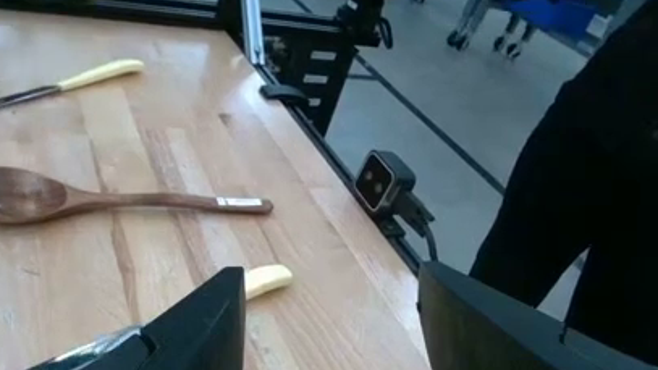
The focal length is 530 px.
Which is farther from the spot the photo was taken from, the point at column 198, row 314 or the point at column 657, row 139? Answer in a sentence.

For the point at column 198, row 314 versus the point at column 657, row 139, the deeper object is the point at column 657, row 139.

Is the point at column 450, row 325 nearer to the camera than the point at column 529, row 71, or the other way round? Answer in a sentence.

Comparing the point at column 529, row 71 and the point at column 450, row 325, the smaller distance from the camera belongs to the point at column 450, row 325.

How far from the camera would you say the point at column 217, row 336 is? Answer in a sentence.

The point at column 217, row 336 sits 0.078 metres from the camera.

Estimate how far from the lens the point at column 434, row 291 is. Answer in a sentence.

The distance between the lens and the point at column 434, row 291 is 0.099 metres.

